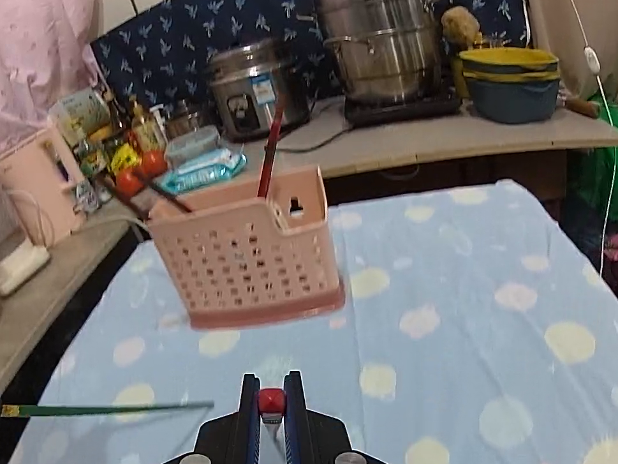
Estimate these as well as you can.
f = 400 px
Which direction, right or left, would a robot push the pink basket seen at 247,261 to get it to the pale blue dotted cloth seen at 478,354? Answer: Right
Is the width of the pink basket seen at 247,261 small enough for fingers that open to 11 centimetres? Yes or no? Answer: No
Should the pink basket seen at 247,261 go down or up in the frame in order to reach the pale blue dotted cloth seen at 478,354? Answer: Down
